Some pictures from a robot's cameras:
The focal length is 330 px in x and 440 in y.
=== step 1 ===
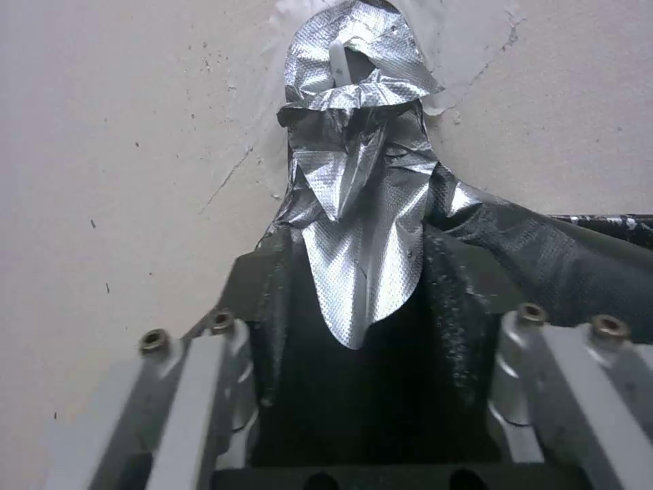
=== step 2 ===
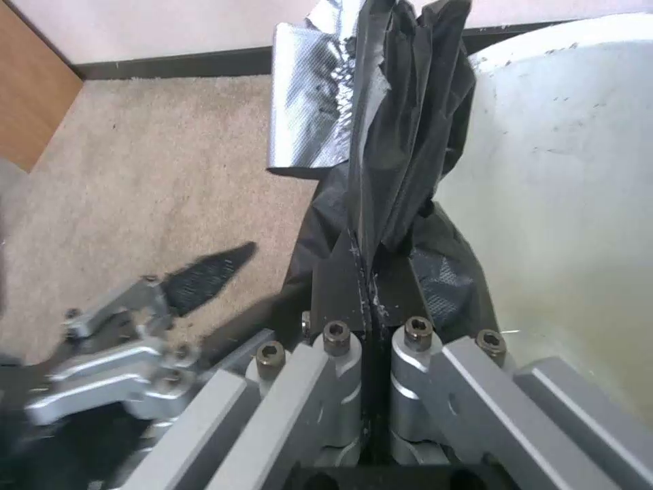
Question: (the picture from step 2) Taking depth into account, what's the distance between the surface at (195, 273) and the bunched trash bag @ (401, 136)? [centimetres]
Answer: 15.7 cm.

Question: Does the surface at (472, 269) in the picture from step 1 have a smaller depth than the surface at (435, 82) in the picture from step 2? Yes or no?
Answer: Yes.

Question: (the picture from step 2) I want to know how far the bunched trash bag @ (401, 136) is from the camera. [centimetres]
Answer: 11.9 cm.

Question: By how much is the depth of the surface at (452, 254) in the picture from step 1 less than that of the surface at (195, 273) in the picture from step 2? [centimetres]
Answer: 11.4 cm.

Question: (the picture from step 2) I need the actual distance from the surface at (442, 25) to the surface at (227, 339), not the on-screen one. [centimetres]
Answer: 13.1 cm.

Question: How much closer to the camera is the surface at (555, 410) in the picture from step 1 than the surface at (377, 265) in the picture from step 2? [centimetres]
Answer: 5.3 cm.

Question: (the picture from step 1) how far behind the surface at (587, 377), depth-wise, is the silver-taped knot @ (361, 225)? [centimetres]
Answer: 6.4 cm.

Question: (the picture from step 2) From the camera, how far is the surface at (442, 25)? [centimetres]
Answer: 12.5 cm.

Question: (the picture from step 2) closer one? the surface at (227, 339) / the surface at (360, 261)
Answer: The surface at (360, 261).

